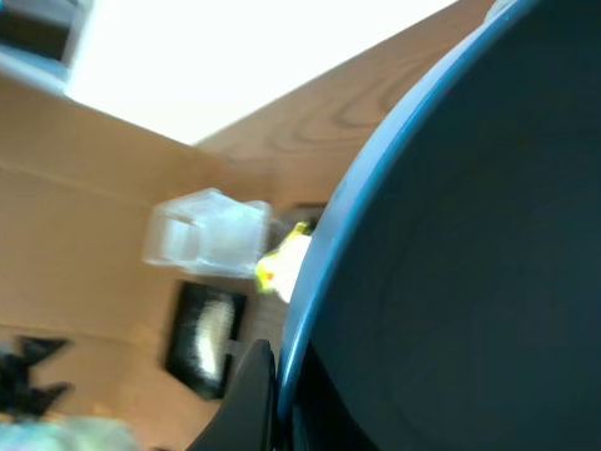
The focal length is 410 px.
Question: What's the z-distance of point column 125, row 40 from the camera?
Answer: Point column 125, row 40 sits about 73.8 cm away.

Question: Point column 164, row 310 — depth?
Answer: Roughly 100.6 cm from the viewpoint.

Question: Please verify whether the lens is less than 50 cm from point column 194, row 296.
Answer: no

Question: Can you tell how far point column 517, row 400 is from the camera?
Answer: Roughly 13.6 cm from the viewpoint.

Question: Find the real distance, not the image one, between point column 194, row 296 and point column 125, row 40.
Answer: Somewhere around 52.5 cm.

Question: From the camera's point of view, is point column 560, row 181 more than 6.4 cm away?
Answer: yes

